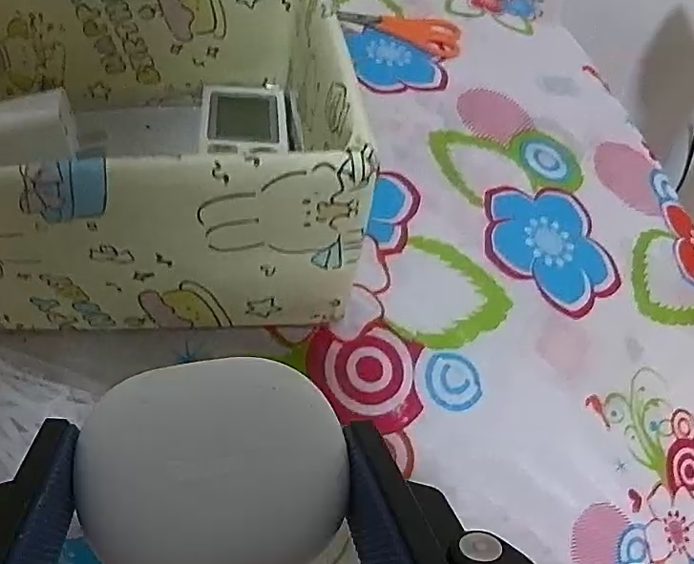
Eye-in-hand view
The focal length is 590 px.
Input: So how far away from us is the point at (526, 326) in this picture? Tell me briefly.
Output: Depth: 27.0 cm.
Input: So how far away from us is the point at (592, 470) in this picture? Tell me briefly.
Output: Depth: 23.4 cm.
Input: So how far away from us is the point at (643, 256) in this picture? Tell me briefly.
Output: Depth: 31.0 cm.
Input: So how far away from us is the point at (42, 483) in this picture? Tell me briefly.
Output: Depth: 8.5 cm.
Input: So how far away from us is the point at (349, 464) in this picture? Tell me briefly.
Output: Depth: 11.2 cm.
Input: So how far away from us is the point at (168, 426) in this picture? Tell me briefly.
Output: Depth: 10.7 cm.
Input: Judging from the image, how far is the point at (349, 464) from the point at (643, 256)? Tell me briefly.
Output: I get 26.8 cm.
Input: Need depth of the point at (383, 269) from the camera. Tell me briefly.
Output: It's roughly 27.7 cm from the lens.
